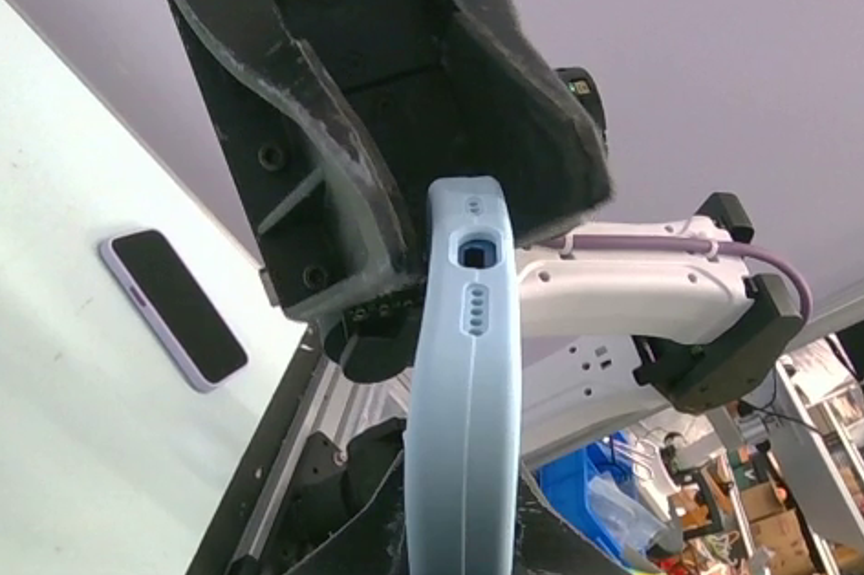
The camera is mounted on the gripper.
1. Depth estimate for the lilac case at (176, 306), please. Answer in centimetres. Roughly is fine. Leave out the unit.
62
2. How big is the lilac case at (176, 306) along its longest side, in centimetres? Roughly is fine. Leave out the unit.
15
